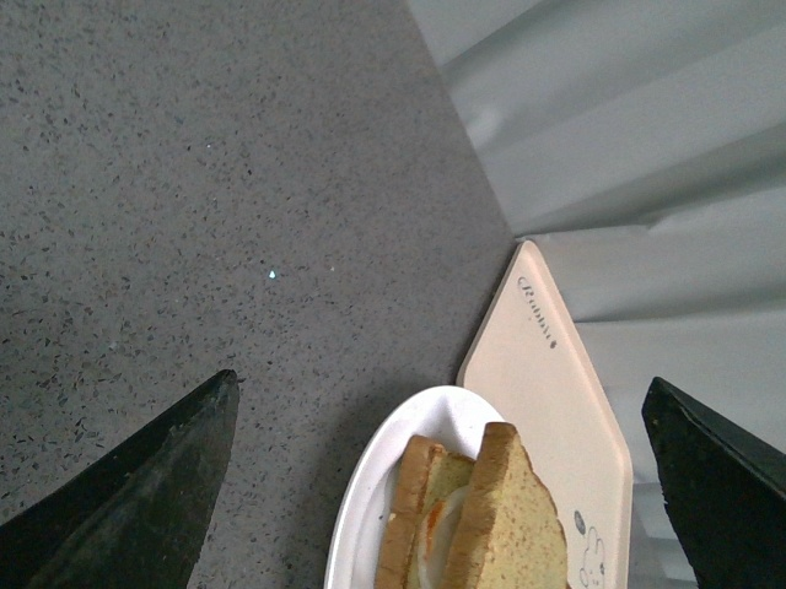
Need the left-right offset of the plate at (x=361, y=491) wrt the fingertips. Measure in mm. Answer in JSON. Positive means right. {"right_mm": -24}
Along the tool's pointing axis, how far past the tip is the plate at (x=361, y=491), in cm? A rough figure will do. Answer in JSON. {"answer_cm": 9}
